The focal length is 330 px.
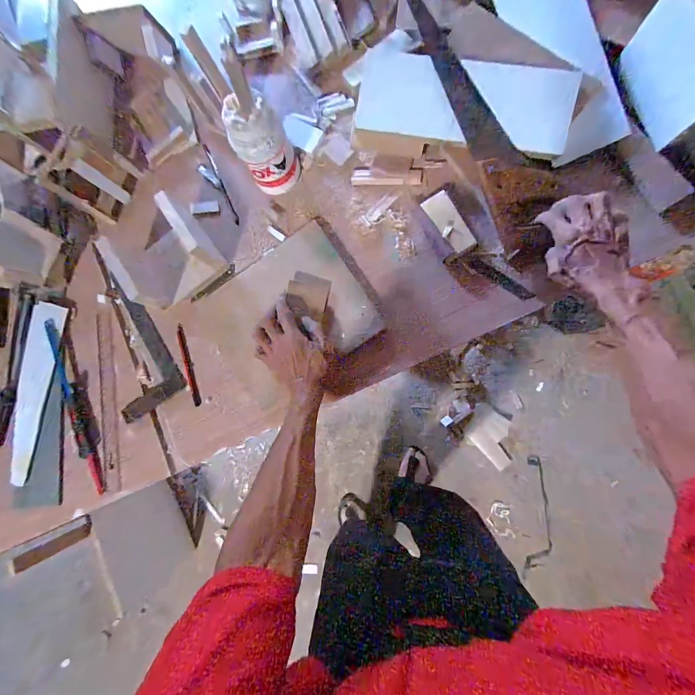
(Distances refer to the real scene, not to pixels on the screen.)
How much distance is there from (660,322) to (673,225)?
271 millimetres

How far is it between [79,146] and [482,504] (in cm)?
142.2

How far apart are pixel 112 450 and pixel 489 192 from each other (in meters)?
0.719

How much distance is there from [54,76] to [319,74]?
42.2 cm

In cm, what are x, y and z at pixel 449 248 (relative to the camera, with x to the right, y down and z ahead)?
(15.3, -14.9, 49.1)

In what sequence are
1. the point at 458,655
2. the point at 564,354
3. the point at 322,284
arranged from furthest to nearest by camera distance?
the point at 564,354
the point at 322,284
the point at 458,655

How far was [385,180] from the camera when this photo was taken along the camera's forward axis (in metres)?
0.529

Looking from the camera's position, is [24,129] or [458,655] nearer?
[458,655]

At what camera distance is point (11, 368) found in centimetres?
59.0

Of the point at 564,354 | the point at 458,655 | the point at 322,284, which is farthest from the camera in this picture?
the point at 564,354

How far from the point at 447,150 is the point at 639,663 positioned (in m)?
0.605

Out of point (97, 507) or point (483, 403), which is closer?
point (97, 507)

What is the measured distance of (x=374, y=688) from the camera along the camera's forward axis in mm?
284

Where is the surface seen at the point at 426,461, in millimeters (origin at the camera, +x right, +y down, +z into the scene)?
(289, 413, 1186)

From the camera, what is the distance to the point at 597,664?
0.253 meters

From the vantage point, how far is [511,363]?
1.159 metres

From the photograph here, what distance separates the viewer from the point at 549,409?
3.707 feet

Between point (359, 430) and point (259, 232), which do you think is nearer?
point (259, 232)

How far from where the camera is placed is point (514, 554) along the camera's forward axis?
1.117m

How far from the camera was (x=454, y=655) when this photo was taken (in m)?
0.297

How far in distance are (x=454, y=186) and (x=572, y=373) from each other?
2.916 ft

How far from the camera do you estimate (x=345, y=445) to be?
4.066 ft

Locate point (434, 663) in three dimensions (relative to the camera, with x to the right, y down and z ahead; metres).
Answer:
(0.079, 0.286, 0.295)
